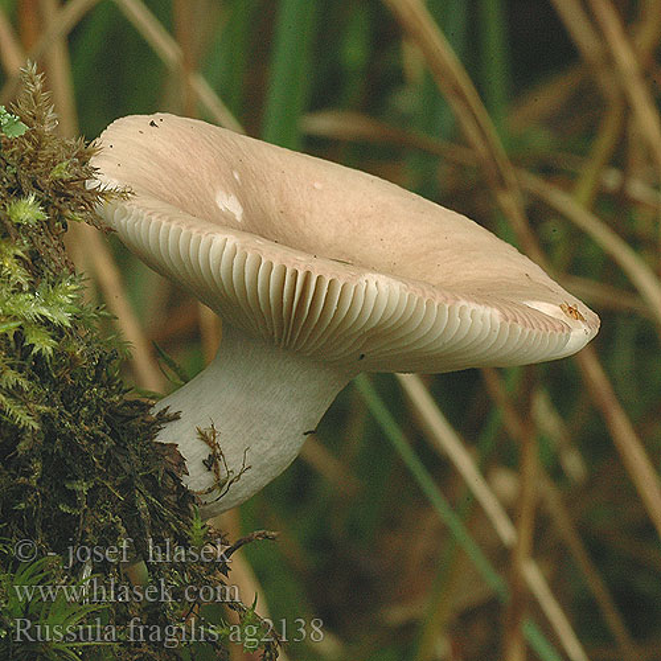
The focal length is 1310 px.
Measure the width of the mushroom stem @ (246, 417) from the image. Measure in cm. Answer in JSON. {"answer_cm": 1.2}
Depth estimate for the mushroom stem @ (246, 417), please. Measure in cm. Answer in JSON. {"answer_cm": 12.5}
